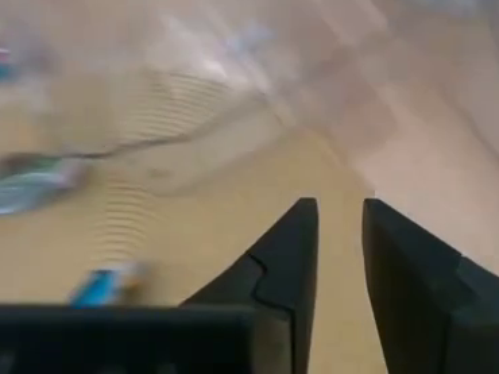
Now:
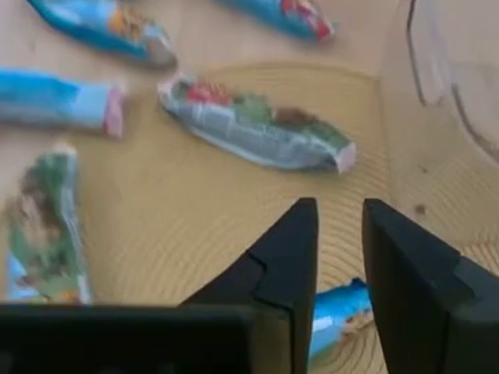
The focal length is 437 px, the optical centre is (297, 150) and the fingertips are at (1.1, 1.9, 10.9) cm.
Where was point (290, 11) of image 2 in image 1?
out of view
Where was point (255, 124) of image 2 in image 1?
out of view
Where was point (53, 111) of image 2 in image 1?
out of view
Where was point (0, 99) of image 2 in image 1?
out of view
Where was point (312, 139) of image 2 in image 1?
[30, 174]
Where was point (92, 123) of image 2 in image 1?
out of view
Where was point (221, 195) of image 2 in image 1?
out of view
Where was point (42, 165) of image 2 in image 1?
out of view
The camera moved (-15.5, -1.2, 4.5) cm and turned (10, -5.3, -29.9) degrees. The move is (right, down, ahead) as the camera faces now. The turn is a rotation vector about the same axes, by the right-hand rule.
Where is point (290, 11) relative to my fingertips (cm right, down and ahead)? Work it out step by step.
In image 1: out of view, so can't triangulate
Depth by eye ≈ 32.3 cm
Right of the camera = (x - centre x) × depth / focal length = (290 - 297) × 32.3 / 437 = -0.5 cm
Down from the camera = (y - centre y) × depth / focal length = (11 - 150) × 32.3 / 437 = -10.3 cm
Offset = (right, down, depth) - fingertips = (-0.5, -10.3, 32.3) - (1.1, 1.9, 10.9) = (-1.6, -12.2, 21.4) cm
Between the fingers? no
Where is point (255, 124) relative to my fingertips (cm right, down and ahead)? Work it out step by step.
In image 1: out of view, so can't triangulate
Depth by eye ≈ 25.8 cm
Right of the camera = (x - centre x) × depth / focal length = (255 - 297) × 25.8 / 437 = -2.5 cm
Down from the camera = (y - centre y) × depth / focal length = (124 - 150) × 25.8 / 437 = -1.5 cm
Offset = (right, down, depth) - fingertips = (-2.5, -1.5, 25.8) - (1.1, 1.9, 10.9) = (-3.6, -3.4, 14.9) cm
Between the fingers? no
